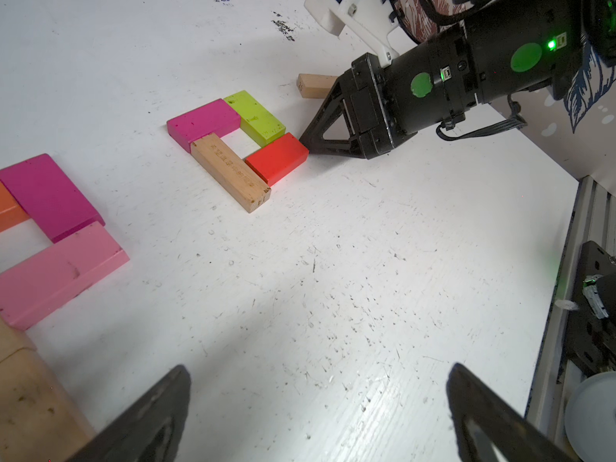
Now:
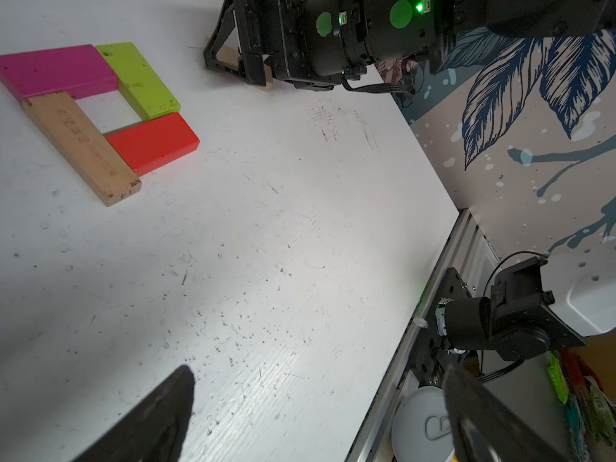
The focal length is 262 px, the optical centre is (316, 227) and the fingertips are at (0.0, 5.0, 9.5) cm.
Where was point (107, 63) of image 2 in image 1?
[232, 108]
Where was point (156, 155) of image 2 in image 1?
[278, 167]
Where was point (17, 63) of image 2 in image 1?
[182, 121]
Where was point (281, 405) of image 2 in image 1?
[427, 389]
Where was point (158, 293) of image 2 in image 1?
[296, 280]
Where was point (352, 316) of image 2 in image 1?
[479, 298]
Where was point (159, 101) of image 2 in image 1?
[271, 127]
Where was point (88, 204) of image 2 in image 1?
[235, 213]
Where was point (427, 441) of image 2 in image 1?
out of view
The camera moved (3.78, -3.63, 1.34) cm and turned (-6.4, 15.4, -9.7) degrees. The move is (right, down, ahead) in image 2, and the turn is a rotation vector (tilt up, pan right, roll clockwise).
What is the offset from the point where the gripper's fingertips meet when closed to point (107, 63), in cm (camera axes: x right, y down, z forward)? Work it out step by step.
In image 1: (232, 108)
Lens distortion: small
Corrected for the turn = (232, 108) rotated by (6.4, -15.4, 9.7) degrees = (166, 30)
Shift in x = 166 - 107 = 59 px
Pixels from centre = 166 - 316 = -150 px
Depth = (focal length * move right - pixels from centre * move ahead) / shift = (262 * 3.78 - (-150) * 1.34) / 59 = (990.36 - (-201)) / 59 = 1191.36 / 59 = 20.2 cm
Right of the camera: about -16.2 cm
Down from the camera: about -11.9 cm
From the fingertips = (right, down, depth) - fingertips = (-16.2, -11.9, 20.2) - (0.0, 5.0, 9.5) = (-16.2, -16.9, 10.7) cm
If I closed now, would that point be between the fingertips? no
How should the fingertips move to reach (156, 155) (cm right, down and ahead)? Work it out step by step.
In image 1: (278, 167)
Lens distortion: small
Corrected for the turn = (278, 167) rotated by (6.4, -15.4, 9.7) degrees = (214, 117)
Shift in x = 214 - 156 = 58 px
Pixels from centre = 214 - 316 = -102 px
Depth = (focal length * move right - pixels from centre * move ahead) / shift = (262 * 3.78 - (-102) * 1.34) / 58 = (990.36 - (-136.68)) / 58 = 1127.04 / 58 = 19.4 cm
Right of the camera: about -11.9 cm
Down from the camera: about -5.1 cm
From the fingertips = (right, down, depth) - fingertips = (-11.9, -5.1, 19.4) - (0.0, 5.0, 9.5) = (-11.9, -10.1, 9.9) cm
If I closed now, would that point be between the fingertips? no
